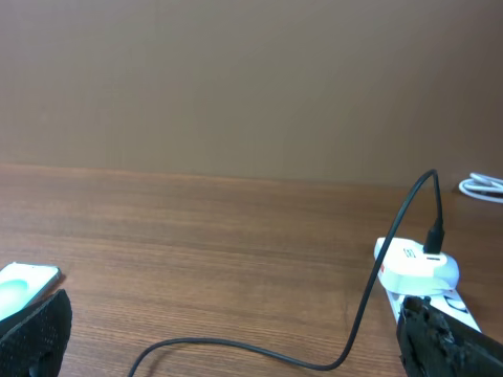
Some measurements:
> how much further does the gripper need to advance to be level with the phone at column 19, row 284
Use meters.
0.213 metres
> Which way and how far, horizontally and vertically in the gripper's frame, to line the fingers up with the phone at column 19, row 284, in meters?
left: 0.234 metres, down: 0.174 metres
